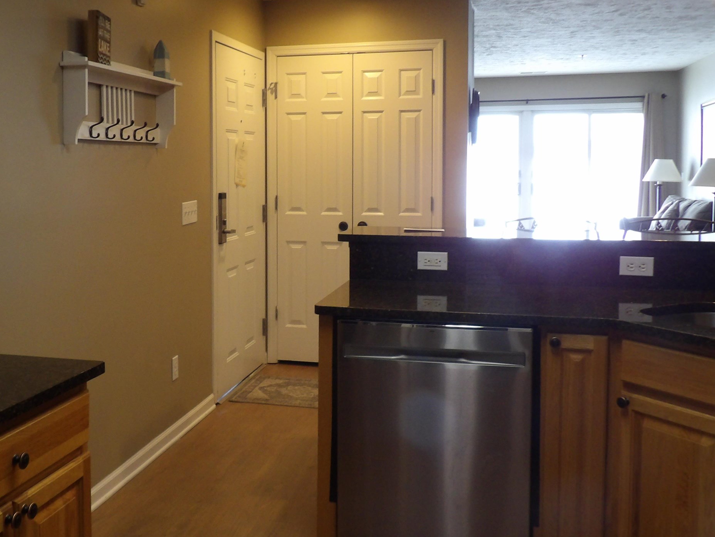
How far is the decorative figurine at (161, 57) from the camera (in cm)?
371.9
